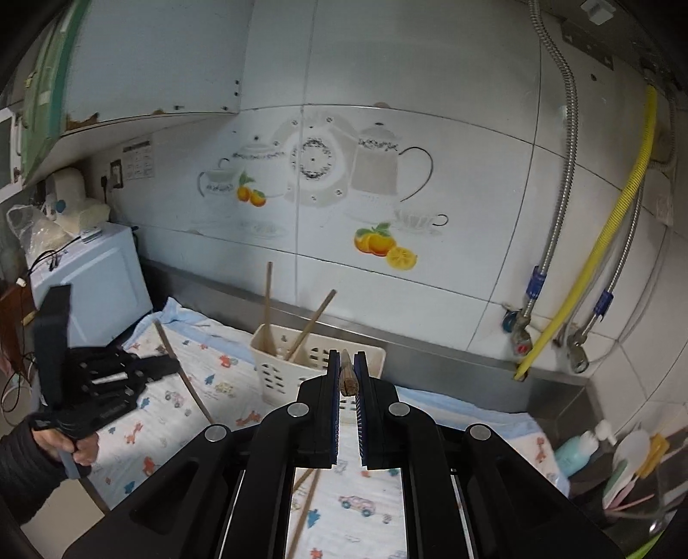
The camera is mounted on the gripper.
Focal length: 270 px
From this vantage point, how far off is the point at (x=264, y=102) (centimetres)?
It's roughly 32.6 cm from the lens.
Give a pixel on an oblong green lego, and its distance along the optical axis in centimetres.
This photo doesn't show any oblong green lego.
Find any holder. Give the pixel, then the depth in centimetres.
(x=275, y=379), 38.7 cm
How far away from the viewer does the point at (x=449, y=233) sit (centimetres)?
The depth is 34.8 cm.
